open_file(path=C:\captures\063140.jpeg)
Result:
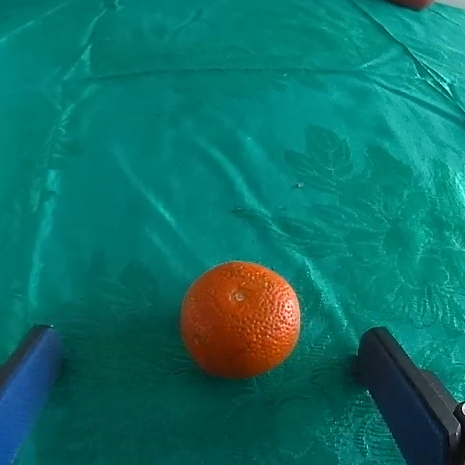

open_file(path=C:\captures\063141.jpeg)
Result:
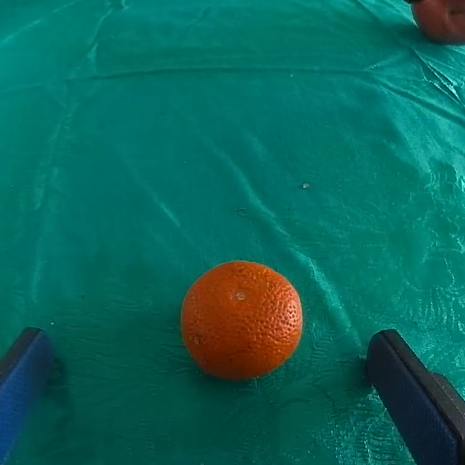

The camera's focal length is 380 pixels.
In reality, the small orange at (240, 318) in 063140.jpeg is 3.3 cm wide.
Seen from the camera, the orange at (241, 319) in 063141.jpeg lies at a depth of 9.3 cm.
